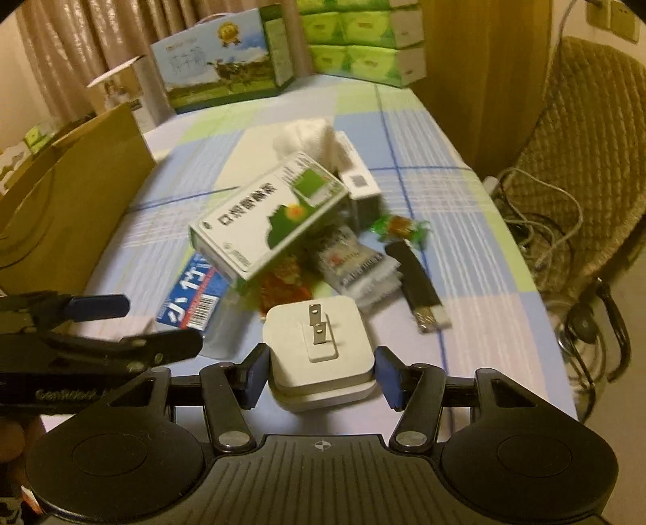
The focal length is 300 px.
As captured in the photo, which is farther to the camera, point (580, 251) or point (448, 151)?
point (580, 251)

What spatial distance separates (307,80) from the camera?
0.573 meters

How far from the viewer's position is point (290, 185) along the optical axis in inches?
8.55

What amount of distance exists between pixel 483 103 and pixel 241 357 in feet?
2.631

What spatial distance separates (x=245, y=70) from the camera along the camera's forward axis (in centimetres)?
48.6

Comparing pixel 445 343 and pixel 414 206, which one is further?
pixel 414 206

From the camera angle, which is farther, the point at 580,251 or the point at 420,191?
the point at 580,251

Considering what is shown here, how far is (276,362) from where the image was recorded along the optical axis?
13.9 centimetres

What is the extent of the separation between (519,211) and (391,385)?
79.5 cm

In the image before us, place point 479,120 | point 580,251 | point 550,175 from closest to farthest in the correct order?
point 580,251 → point 550,175 → point 479,120

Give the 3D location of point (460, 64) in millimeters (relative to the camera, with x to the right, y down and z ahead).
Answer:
(333, -517, 535)

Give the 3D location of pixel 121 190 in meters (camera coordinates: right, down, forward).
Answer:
(-0.286, -0.125, 0.345)

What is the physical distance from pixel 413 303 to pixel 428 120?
0.330 m

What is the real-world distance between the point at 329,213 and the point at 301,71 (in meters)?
0.584

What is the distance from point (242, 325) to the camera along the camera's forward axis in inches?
8.52

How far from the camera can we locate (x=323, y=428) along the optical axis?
0.545ft

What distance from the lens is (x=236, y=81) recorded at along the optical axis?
1.666 feet

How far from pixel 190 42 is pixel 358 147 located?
457mm

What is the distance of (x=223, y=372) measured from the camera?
0.295 feet

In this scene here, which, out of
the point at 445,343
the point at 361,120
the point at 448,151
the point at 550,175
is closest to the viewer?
the point at 445,343

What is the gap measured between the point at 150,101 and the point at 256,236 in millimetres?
613

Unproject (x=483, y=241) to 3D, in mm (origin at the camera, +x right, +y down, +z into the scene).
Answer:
(141, -32, 237)

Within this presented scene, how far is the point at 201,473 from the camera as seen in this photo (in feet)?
0.146
